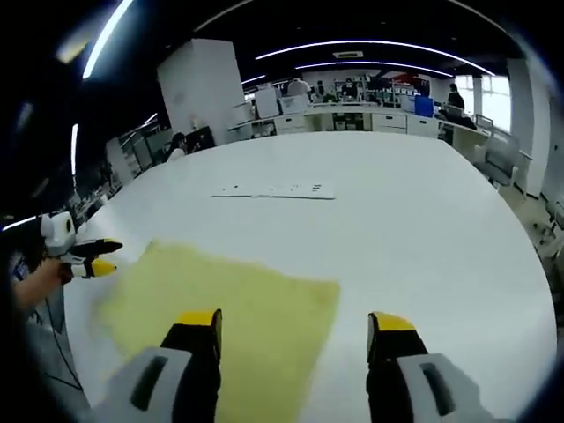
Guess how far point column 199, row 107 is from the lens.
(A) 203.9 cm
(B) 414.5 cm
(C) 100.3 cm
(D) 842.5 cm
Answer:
A
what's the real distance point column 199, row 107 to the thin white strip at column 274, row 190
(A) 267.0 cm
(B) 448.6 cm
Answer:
A
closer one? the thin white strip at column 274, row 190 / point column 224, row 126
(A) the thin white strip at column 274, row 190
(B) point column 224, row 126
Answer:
A
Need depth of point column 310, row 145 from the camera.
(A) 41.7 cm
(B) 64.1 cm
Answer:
B
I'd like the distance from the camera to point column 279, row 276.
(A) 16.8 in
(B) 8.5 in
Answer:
B
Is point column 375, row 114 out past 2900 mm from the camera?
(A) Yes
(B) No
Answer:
B
